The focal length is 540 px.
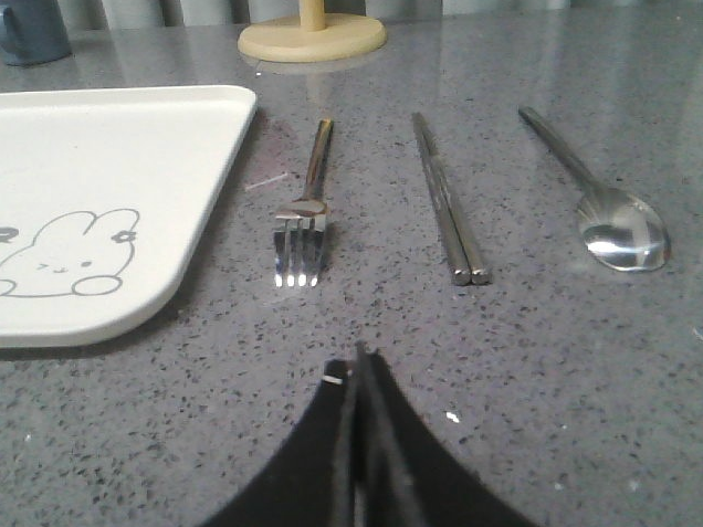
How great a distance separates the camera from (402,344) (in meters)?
0.196

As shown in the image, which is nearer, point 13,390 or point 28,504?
point 28,504

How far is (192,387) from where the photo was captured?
0.604ft

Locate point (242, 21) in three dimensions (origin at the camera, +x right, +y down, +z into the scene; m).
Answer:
(-0.131, -0.291, 0.652)

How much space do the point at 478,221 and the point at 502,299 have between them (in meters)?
0.058

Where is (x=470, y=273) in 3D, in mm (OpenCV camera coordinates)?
(48, 4, 222)

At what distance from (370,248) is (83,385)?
12.6cm

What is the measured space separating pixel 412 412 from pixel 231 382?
4.29 inches

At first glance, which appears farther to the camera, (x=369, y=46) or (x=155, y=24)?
(x=155, y=24)

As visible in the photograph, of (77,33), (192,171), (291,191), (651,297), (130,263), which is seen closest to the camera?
(651,297)

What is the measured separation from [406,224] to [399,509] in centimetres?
20.3

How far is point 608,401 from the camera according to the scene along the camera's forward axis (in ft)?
0.563

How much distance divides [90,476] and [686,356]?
0.192 meters

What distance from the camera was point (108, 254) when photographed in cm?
24.9

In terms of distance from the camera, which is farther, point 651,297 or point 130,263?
point 130,263

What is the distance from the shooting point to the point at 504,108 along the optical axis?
376mm

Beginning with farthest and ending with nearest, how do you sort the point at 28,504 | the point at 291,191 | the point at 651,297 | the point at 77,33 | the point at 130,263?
the point at 77,33
the point at 291,191
the point at 130,263
the point at 651,297
the point at 28,504

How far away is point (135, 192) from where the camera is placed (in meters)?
0.297

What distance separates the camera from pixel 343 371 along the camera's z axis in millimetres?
106

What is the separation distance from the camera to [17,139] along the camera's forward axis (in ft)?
1.193

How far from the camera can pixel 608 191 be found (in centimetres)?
26.6

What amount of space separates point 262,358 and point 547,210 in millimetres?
157

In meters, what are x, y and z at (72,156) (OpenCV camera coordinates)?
(-0.174, -0.067, 0.339)
